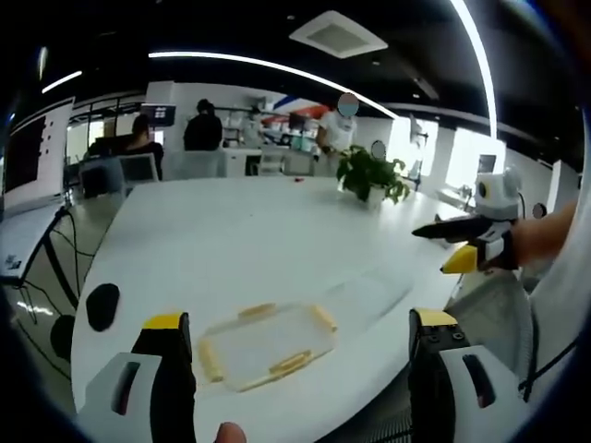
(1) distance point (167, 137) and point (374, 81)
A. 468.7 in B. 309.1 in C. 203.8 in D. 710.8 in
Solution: C
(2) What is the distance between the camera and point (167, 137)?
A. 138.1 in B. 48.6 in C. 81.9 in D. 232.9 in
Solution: A
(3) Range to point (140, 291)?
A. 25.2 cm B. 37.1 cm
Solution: A
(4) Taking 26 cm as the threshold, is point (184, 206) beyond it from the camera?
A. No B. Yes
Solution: B
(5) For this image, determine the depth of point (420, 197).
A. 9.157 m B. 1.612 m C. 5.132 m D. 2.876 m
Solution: B
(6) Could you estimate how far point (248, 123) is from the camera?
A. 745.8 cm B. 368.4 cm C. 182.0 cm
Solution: B
